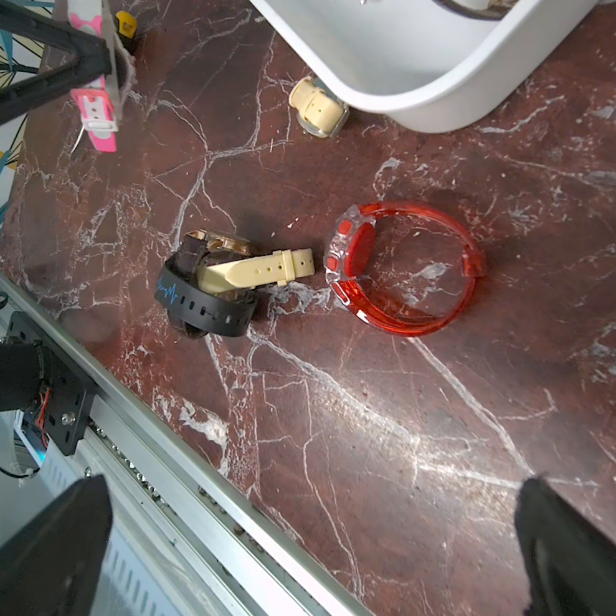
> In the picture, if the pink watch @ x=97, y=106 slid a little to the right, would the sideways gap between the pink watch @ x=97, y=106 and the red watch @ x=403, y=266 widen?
no
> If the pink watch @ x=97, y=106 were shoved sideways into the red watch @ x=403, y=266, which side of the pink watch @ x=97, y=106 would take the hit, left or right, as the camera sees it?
right
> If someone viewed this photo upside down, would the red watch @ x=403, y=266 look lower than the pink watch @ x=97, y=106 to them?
no
